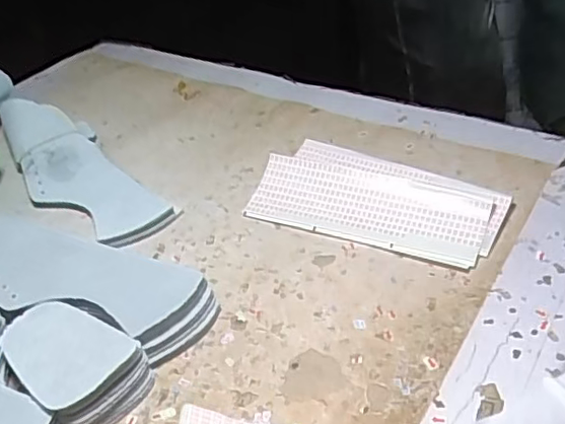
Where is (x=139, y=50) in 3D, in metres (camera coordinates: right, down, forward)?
(-0.199, -0.224, 0.860)

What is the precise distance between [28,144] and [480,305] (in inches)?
19.34

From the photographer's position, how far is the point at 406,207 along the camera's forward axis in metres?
0.512

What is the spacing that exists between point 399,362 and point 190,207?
25.0 centimetres

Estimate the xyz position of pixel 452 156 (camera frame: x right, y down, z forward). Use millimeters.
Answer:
(163, -52, 583)

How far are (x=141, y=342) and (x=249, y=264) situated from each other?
11.9cm

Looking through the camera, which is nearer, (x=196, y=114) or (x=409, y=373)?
(x=409, y=373)

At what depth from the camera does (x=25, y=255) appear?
0.486 metres

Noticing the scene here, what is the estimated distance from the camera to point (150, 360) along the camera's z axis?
16.48 inches

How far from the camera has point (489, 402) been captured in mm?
376

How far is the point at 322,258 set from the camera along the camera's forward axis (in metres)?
0.493

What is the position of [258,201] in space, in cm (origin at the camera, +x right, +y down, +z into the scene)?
(-2.2, -0.9, 55.1)

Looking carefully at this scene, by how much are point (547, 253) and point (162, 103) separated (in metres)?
0.460

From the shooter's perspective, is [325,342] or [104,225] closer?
[325,342]

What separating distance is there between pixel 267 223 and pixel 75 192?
192 millimetres

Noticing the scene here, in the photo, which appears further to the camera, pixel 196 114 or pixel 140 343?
pixel 196 114

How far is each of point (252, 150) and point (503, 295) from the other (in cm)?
29.3

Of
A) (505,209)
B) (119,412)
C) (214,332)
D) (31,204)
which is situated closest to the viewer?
(119,412)

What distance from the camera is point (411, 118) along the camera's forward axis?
0.638 metres

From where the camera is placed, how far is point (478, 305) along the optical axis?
1.430ft

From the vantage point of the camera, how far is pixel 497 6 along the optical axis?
1866 mm

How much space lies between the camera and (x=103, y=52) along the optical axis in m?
0.874

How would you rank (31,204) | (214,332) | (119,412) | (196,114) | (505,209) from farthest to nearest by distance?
(196,114) → (31,204) → (505,209) → (214,332) → (119,412)
